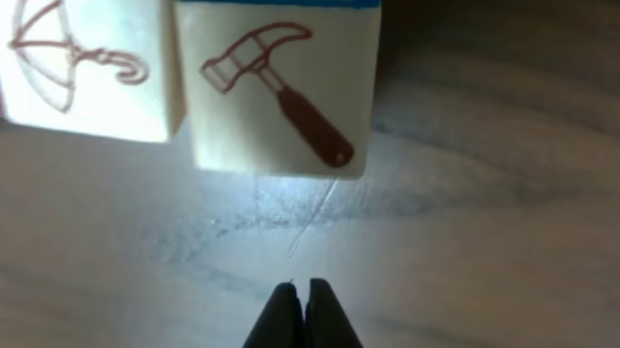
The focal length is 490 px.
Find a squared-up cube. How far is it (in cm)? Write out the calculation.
Pixel: (277, 14)
Edge pixels: (182, 62), (375, 69)
Size in pixels = √((375 − 182)² + (69 − 62)²) = 193 px
Real size ≈ 2.9 cm
Distance = focal length × real size / size in pixels = 490 × 2.9 / 193 = 7.4 cm
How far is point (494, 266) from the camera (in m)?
0.132
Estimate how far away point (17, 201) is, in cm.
13.9
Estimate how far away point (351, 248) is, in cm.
13.4
